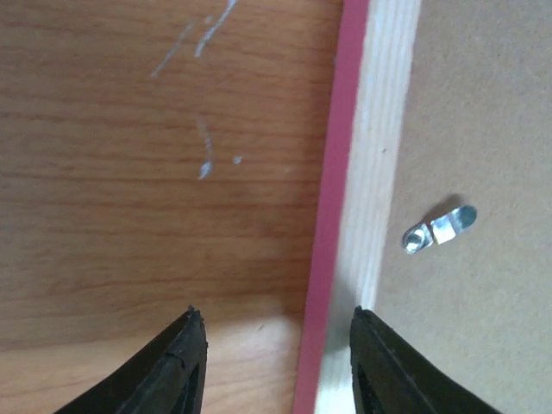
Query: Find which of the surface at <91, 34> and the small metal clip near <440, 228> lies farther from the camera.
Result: small metal clip near <440, 228>
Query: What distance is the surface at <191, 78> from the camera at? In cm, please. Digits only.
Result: 10
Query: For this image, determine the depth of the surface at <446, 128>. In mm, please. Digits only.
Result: 107
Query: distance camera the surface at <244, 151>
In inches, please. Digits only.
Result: 4
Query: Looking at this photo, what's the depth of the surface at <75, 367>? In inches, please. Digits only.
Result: 4
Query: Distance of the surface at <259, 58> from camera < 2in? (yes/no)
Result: No
